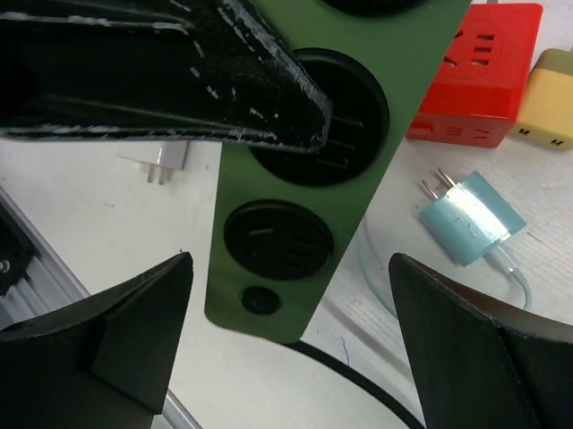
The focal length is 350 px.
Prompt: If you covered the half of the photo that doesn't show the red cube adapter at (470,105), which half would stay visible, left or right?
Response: Right

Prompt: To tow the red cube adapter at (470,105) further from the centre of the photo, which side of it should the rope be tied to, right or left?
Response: Right

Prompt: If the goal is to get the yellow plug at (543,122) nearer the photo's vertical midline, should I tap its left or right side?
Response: Right

